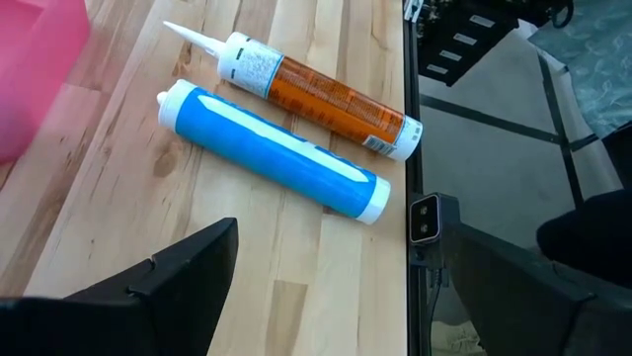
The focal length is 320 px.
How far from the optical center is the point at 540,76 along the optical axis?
2069 millimetres

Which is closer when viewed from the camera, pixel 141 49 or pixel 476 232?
pixel 476 232

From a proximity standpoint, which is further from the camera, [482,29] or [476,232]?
[482,29]

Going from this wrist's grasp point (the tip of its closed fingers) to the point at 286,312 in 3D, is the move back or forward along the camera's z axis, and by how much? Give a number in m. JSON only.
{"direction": "forward", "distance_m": 0.174}

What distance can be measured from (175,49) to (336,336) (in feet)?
1.12

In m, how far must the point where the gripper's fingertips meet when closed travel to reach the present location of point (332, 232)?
0.22

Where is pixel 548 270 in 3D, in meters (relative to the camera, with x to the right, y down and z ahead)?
(0.051, 0.020, 0.071)

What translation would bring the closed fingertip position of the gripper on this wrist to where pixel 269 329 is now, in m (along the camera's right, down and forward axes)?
(-0.053, 0.109, 0.165)

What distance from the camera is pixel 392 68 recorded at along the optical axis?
1.441ft

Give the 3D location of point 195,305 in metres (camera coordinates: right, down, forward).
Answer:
(-0.029, 0.030, 0.076)

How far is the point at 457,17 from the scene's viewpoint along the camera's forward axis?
22.66 inches

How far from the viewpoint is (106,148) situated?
0.29 metres

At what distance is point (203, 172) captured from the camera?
0.31m

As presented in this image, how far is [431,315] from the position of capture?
12.42 inches

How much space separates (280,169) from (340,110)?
3.58 inches

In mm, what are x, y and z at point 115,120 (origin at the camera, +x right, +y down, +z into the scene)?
(-194, -58, 303)

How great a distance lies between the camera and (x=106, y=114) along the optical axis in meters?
0.30

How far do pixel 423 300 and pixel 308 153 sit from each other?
18.8cm

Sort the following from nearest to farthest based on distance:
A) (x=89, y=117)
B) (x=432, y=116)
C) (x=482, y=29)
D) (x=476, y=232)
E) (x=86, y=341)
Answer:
(x=86, y=341)
(x=476, y=232)
(x=89, y=117)
(x=482, y=29)
(x=432, y=116)

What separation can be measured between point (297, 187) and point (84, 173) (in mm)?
188

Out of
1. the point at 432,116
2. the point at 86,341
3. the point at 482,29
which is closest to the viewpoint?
the point at 86,341

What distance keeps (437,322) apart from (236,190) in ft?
0.82

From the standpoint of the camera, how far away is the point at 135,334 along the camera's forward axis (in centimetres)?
5.5

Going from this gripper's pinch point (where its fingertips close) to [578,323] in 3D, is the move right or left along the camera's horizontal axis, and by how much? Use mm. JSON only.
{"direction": "right", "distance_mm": 38}

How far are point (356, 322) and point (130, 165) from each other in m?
0.26

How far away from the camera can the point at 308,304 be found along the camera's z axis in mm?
292

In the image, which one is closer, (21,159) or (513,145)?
(21,159)
